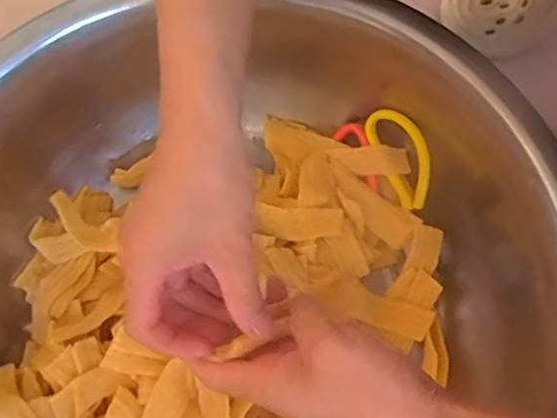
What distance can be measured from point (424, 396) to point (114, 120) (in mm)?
426

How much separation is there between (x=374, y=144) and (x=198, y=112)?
29.8 cm

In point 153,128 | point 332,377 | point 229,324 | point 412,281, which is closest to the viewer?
point 332,377

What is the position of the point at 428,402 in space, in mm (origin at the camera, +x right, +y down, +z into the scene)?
(76, 98, 299)

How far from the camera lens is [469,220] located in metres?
0.594

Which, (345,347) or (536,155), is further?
(536,155)

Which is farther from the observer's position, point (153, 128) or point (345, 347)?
point (153, 128)

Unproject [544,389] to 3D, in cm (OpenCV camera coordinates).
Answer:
(23.6, 16.0, 51.7)

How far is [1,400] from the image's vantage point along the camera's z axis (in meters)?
0.465

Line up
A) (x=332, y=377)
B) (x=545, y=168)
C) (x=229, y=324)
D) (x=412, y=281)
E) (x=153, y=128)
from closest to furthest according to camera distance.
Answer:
(x=332, y=377) < (x=229, y=324) < (x=545, y=168) < (x=412, y=281) < (x=153, y=128)

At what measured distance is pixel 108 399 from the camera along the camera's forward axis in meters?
0.506

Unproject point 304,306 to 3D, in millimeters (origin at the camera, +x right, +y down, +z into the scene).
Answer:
(15, 56, 341)

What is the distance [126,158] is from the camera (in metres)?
0.617

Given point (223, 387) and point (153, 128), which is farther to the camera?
point (153, 128)

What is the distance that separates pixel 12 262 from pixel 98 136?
0.153 metres

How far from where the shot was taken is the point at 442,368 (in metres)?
0.523

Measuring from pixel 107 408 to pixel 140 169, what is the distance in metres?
0.229

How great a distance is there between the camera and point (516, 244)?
0.585 meters

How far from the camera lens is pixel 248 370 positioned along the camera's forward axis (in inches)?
13.46

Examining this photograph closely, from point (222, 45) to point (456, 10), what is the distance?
0.397 metres

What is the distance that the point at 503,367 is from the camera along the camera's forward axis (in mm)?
539

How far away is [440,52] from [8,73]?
0.355 meters

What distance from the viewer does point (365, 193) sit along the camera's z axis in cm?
57.7
